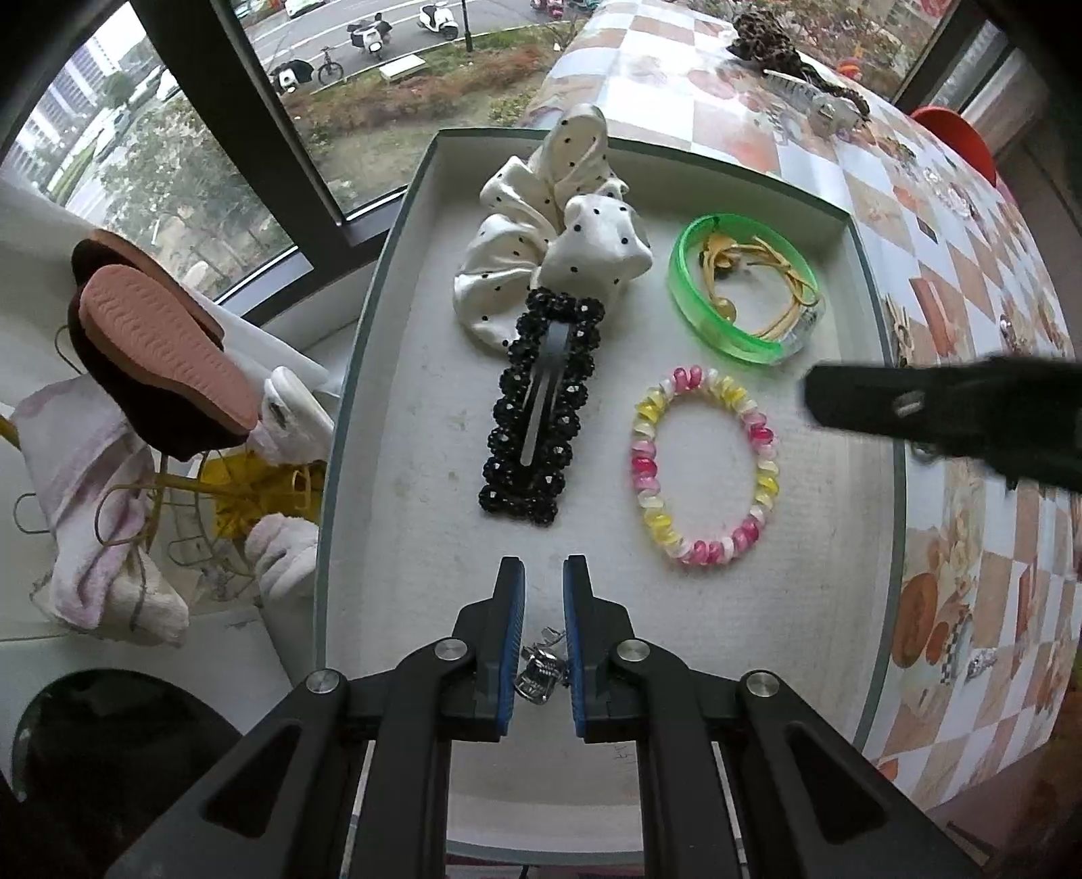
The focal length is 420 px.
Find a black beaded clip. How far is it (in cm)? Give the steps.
Pixel: (542, 386)
Opposite edges: (515, 517), (564, 294)
Apparent size = √((564 - 515)² + (517 - 294)²) = 228 px
Actual size ≈ 7.9 cm
Depth = focal length × actual size / apparent size = 420 × 7.9 / 228 = 14.6 cm
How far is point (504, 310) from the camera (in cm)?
15.2
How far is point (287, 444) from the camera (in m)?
0.519
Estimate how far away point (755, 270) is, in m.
0.170
